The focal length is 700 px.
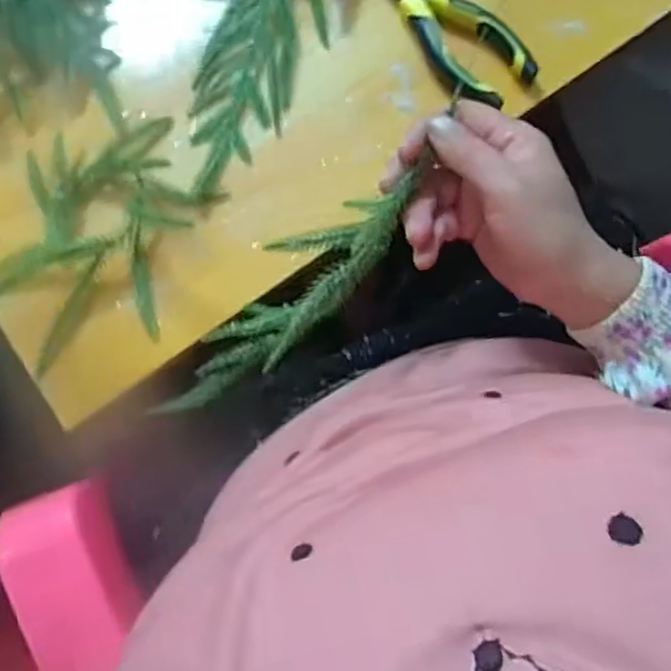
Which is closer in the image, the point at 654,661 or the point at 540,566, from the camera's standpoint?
the point at 654,661

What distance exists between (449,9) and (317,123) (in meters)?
0.115

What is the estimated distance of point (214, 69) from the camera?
1.461 feet

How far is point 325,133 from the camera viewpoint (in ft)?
1.454

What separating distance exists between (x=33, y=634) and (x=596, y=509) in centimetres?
31.6

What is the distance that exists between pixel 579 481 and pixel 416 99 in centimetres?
26.8

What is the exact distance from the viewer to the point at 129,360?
42.7 centimetres

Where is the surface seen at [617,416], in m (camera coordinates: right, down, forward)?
(0.121, 0.034, 0.299)

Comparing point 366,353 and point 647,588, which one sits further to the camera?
point 366,353

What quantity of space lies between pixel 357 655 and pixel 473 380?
16.3 centimetres

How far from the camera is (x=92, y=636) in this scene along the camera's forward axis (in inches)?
16.19

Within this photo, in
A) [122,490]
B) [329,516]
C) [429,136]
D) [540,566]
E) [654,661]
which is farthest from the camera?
[122,490]

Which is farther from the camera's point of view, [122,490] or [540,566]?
[122,490]

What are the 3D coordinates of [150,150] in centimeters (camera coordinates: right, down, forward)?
(-11.7, -11.8, 44.5)

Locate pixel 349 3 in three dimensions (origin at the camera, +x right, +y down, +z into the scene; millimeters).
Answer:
(9, -223, 456)

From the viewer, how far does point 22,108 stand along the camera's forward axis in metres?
0.442

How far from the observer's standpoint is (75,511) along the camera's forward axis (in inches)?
16.60

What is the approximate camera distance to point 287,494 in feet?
1.094

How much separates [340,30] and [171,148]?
0.448 feet

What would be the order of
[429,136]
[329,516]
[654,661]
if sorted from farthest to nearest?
[429,136] → [329,516] → [654,661]

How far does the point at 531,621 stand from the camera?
0.245 m

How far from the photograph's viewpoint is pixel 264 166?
44.3cm
